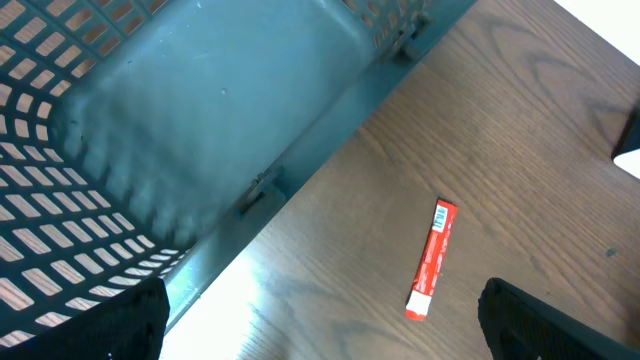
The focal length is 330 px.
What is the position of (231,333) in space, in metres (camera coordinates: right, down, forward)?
(-0.113, 0.189, 0.400)

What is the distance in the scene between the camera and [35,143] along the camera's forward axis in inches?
14.03

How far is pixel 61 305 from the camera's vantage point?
0.222 metres

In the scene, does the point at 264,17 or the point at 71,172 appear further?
the point at 264,17

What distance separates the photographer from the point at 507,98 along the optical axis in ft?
1.512

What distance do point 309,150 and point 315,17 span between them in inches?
13.78

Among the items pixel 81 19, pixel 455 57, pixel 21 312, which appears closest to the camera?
pixel 21 312

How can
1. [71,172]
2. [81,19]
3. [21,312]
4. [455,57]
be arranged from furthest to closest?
[455,57], [71,172], [81,19], [21,312]

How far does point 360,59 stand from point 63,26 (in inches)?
13.14

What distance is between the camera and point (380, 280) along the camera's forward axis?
0.422m

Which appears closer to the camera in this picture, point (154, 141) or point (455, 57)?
point (154, 141)

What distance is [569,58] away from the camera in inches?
18.73

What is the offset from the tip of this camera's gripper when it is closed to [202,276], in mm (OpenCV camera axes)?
(-50, 7, 43)

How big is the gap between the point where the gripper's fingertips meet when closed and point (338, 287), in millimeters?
338

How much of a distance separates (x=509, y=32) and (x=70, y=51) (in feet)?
1.867

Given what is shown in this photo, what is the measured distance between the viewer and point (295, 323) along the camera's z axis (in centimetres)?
40.8

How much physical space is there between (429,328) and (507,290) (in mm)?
389

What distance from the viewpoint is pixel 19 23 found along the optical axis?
0.985ft

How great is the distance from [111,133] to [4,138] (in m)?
0.098

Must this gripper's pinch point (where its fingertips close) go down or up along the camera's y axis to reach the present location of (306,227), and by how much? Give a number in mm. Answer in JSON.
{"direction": "down", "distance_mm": 27}

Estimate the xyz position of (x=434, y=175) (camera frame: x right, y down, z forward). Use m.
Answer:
(0.152, -0.007, 0.440)

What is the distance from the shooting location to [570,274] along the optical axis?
44.8 cm

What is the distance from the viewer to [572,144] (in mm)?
465

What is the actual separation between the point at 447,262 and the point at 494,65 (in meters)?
0.288

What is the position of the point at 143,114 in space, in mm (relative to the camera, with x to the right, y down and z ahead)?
(-224, -83, 404)

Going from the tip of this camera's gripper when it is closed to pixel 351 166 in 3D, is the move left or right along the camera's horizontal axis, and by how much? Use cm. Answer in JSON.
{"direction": "right", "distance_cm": 3.9}
